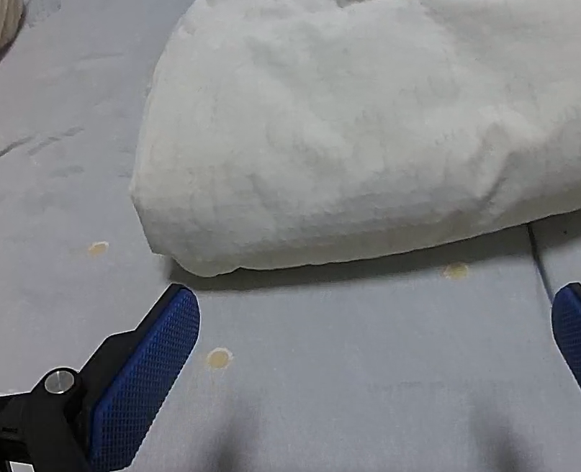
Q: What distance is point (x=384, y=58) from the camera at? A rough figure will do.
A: From the lens, point (x=384, y=58) is about 191mm away.
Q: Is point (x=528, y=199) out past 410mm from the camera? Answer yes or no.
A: No
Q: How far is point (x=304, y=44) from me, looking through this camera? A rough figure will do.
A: Relative to the camera, point (x=304, y=44) sits at a depth of 202mm.
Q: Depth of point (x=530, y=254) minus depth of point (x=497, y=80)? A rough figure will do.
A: The difference in camera distance, point (x=530, y=254) minus point (x=497, y=80), is 41mm.
